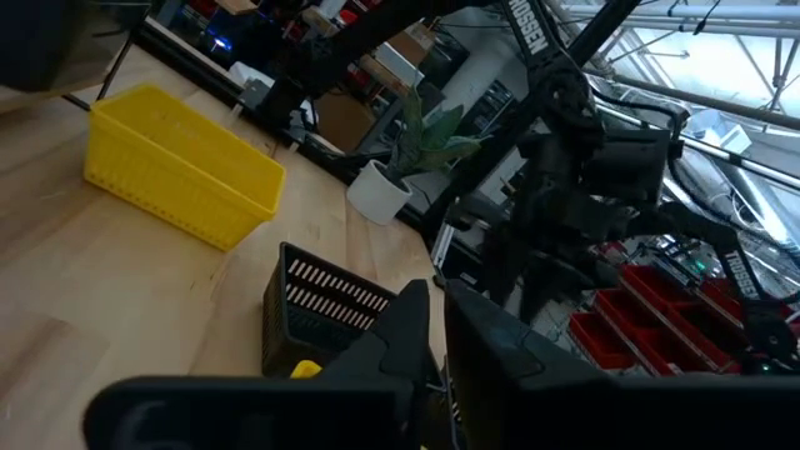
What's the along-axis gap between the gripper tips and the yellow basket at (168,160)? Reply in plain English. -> Close to 23.1 cm.
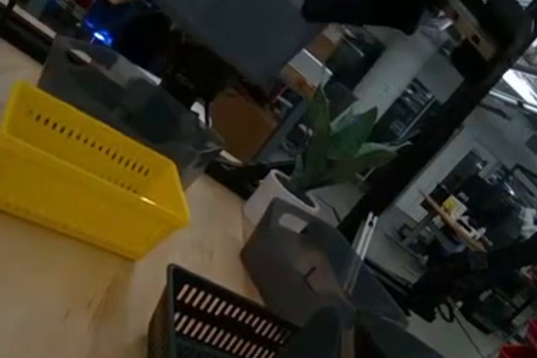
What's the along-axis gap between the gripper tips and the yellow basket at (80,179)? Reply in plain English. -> Close to 24.7 cm.
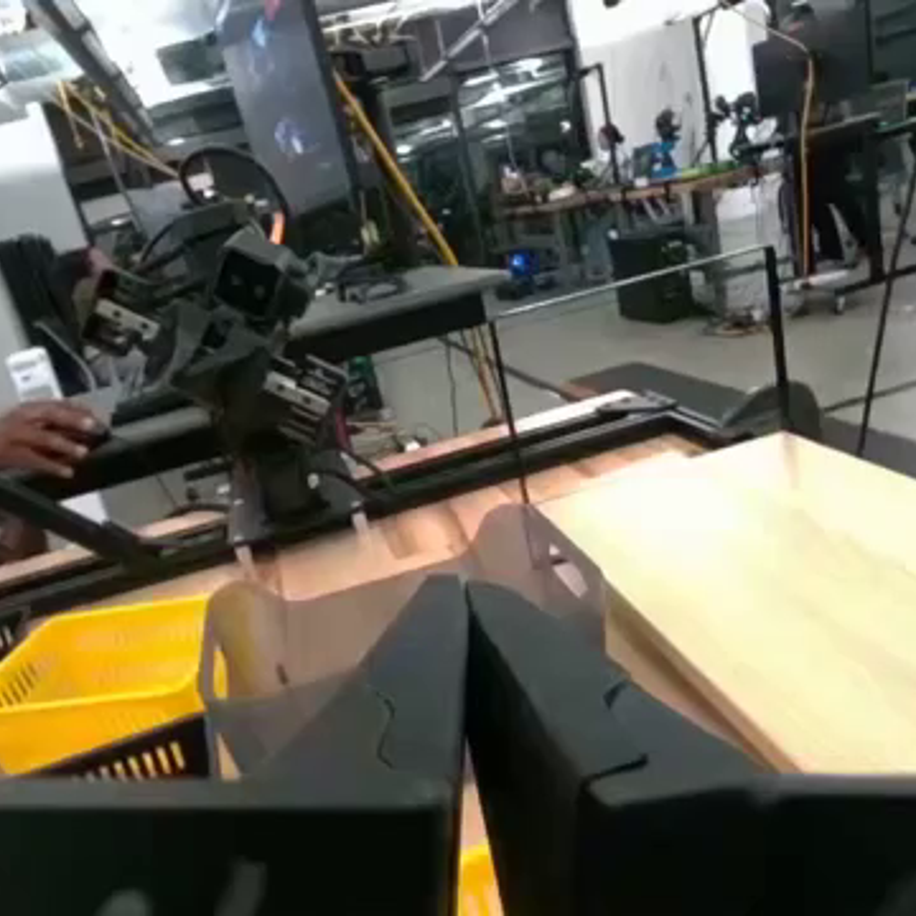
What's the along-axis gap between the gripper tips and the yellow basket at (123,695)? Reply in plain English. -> Close to 26.9 cm.
